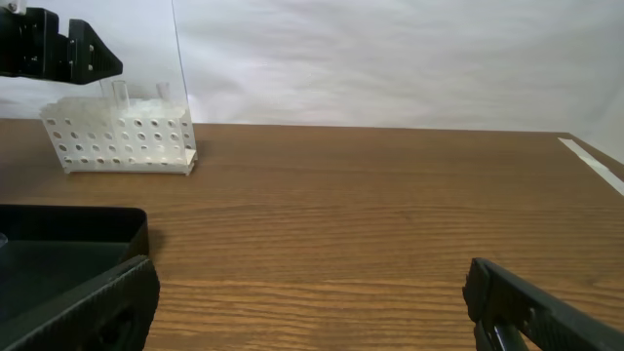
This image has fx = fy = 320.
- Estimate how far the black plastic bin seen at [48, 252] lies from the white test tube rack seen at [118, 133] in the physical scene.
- Roughly 17.5 centimetres.
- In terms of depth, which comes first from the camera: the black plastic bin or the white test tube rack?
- The black plastic bin.
